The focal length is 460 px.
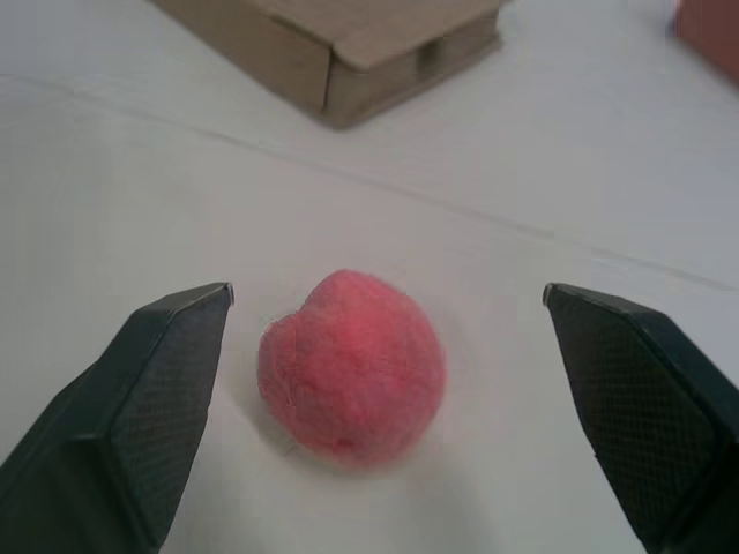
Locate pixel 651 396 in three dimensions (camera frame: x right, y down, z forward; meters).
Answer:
(0.042, 0.018, 0.065)

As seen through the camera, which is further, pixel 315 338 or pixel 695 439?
pixel 315 338

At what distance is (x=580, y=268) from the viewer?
21.4 cm

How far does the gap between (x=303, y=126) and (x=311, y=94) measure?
1.9 cm

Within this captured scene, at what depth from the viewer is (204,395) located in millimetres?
84

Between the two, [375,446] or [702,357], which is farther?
[375,446]

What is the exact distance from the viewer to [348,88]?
24.3cm

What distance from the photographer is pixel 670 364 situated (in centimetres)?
6.3

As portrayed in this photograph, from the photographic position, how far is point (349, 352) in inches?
4.91

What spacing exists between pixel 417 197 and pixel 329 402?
0.452ft

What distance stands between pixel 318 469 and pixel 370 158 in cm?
16.3

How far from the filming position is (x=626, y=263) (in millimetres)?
221

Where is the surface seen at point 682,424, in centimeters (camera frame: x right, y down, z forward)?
(4.3, 2.0, 6.0)

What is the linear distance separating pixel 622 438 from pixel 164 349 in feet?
0.238

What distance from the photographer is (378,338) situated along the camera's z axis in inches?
5.06

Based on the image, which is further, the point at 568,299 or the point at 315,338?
the point at 315,338

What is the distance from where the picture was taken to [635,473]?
0.226 ft

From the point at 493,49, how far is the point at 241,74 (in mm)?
192

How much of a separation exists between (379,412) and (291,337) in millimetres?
33

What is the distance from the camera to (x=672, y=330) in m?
0.069

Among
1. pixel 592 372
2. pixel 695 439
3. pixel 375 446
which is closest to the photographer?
pixel 695 439

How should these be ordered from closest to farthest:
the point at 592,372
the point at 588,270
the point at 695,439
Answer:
1. the point at 695,439
2. the point at 592,372
3. the point at 588,270

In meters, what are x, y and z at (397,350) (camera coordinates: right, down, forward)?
(0.010, 0.021, 0.130)
